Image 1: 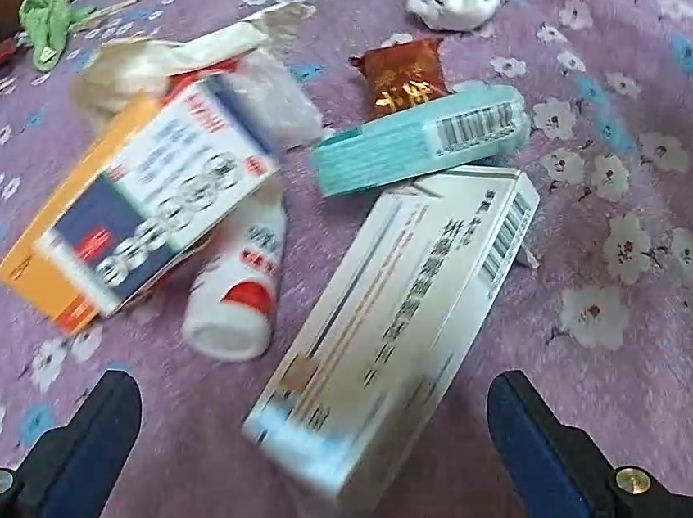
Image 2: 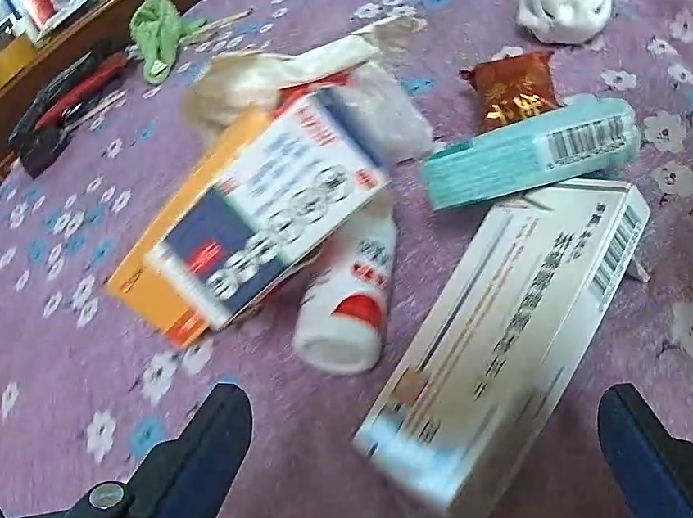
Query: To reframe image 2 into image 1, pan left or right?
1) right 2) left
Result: 1
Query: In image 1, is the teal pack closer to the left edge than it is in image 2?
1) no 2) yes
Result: 2
